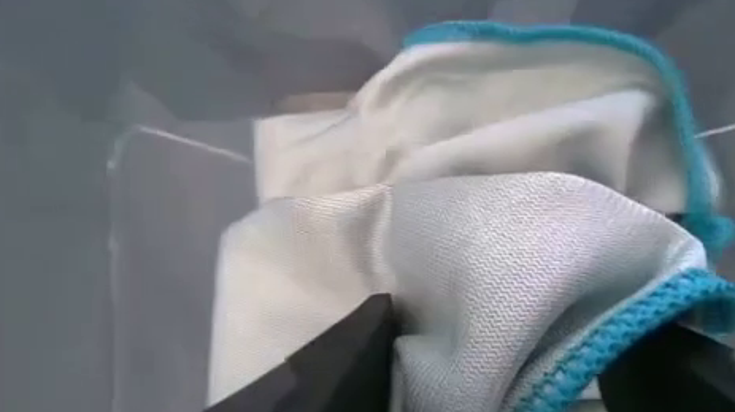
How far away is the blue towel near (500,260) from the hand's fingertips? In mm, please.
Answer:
About 34 millimetres.
